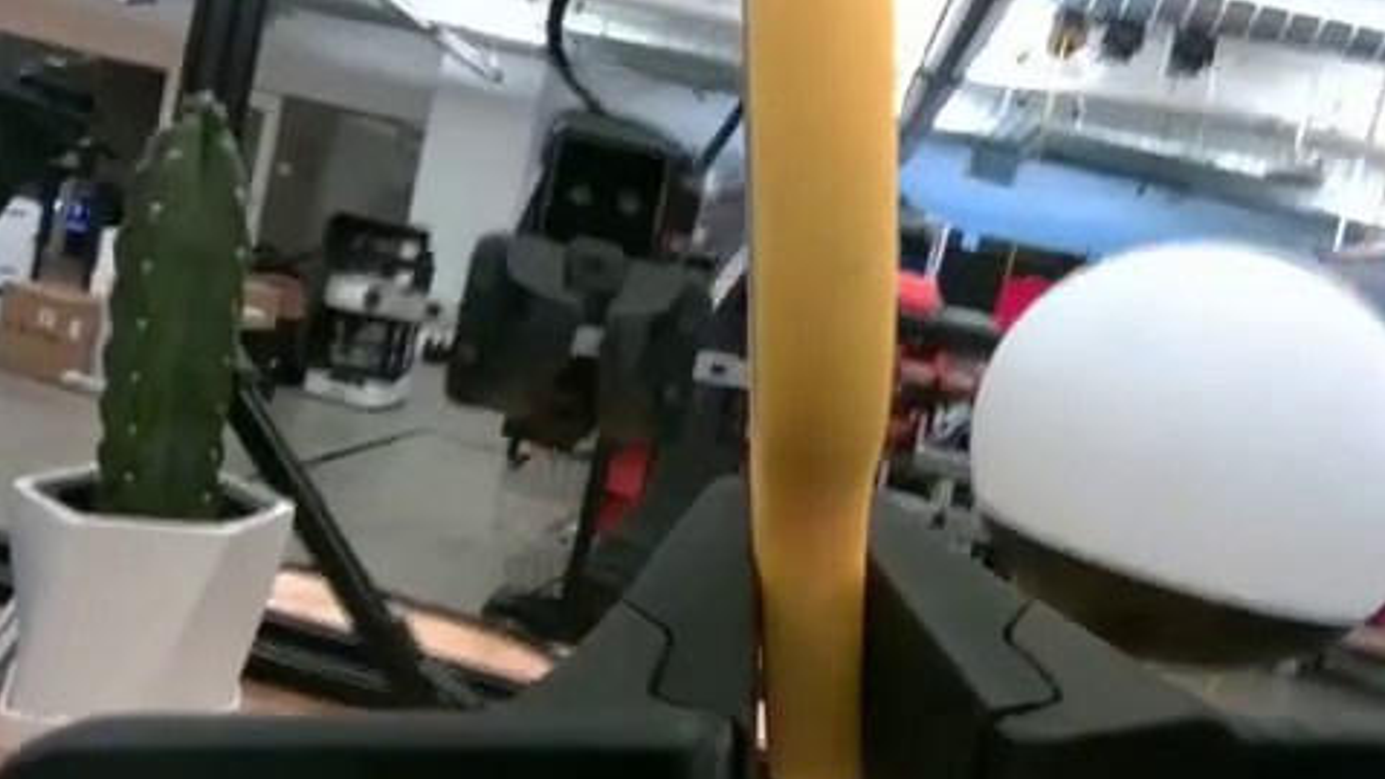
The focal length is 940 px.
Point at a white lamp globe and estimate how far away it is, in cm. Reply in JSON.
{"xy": [1209, 470], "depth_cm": 37.7}
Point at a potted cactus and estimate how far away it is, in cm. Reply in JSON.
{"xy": [149, 540], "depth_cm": 48.6}
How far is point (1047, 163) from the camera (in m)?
4.372
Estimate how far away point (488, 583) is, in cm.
316.0
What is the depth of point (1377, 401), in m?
0.371
